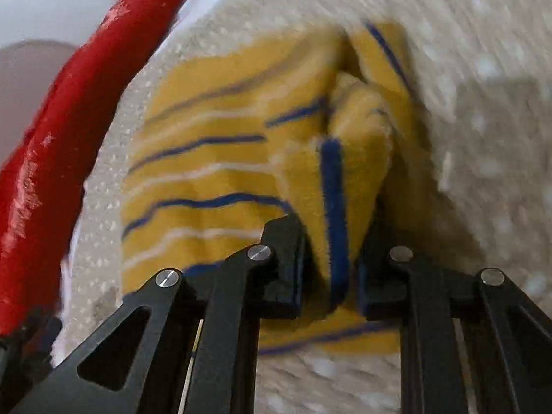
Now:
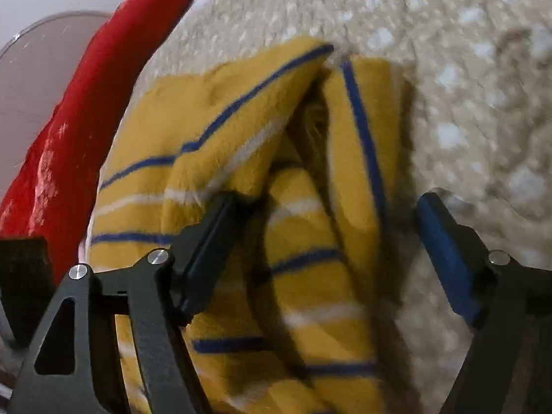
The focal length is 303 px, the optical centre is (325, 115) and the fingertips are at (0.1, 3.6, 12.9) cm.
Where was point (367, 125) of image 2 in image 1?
[399, 64]
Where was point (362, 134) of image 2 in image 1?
[398, 72]
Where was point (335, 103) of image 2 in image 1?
[365, 48]
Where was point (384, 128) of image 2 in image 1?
[407, 68]
